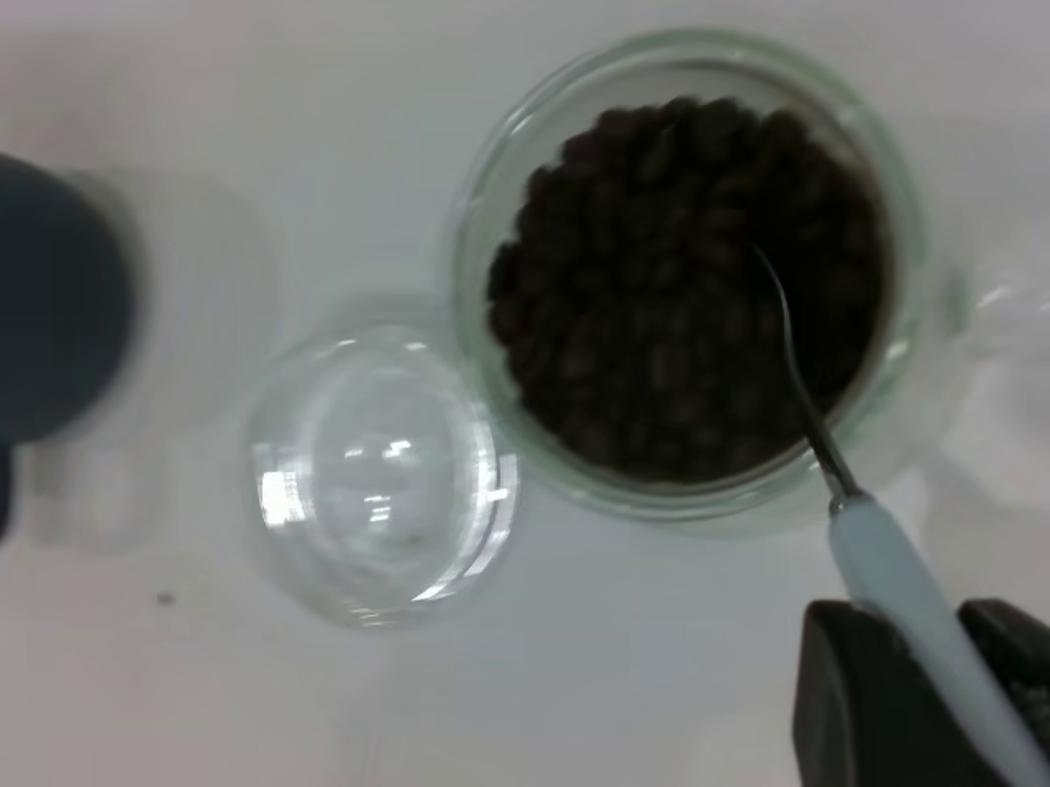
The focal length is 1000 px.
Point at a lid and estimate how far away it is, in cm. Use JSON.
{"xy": [384, 482], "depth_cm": 28.9}
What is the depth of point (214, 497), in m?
0.312
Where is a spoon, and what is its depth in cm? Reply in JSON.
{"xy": [1004, 738], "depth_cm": 11.1}
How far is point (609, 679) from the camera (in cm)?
26.0
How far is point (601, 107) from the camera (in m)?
0.202
